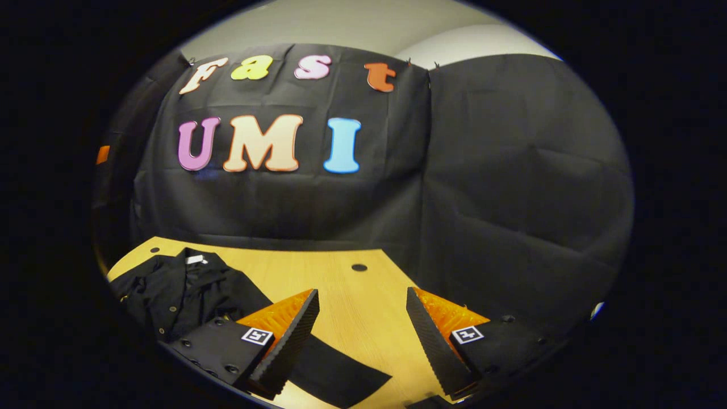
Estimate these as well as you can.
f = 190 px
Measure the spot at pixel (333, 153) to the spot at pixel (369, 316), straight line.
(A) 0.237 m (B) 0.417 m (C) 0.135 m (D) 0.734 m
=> (D) 0.734 m
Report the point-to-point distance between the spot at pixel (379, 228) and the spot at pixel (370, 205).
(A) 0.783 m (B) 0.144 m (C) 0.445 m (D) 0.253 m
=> (B) 0.144 m
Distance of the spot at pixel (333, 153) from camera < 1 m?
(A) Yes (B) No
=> (A) Yes
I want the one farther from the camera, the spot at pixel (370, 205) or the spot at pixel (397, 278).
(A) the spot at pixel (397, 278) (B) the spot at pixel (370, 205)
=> (B) the spot at pixel (370, 205)
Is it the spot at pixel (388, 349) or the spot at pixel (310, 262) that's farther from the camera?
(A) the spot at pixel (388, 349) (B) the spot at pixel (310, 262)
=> (B) the spot at pixel (310, 262)
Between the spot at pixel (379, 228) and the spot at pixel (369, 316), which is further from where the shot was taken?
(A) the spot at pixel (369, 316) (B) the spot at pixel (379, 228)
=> (B) the spot at pixel (379, 228)
